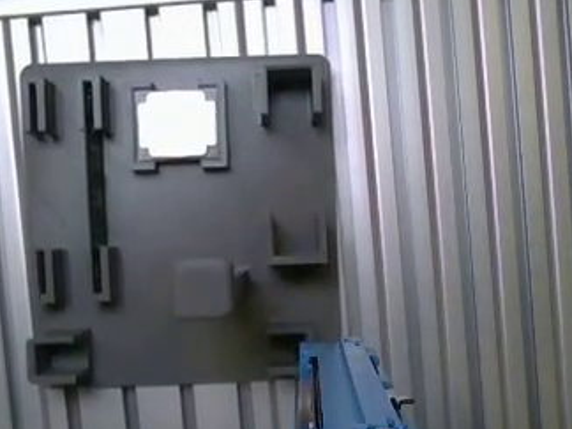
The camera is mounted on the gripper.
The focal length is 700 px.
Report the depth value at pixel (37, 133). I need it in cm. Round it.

Approx. 46 cm.

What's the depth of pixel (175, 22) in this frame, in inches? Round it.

Approx. 19 in.

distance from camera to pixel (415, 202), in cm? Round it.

Approx. 48 cm.

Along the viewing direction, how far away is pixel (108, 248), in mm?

Approx. 446 mm.

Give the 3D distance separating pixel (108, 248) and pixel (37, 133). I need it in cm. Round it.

Approx. 9 cm.

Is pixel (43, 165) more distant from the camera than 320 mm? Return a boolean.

True

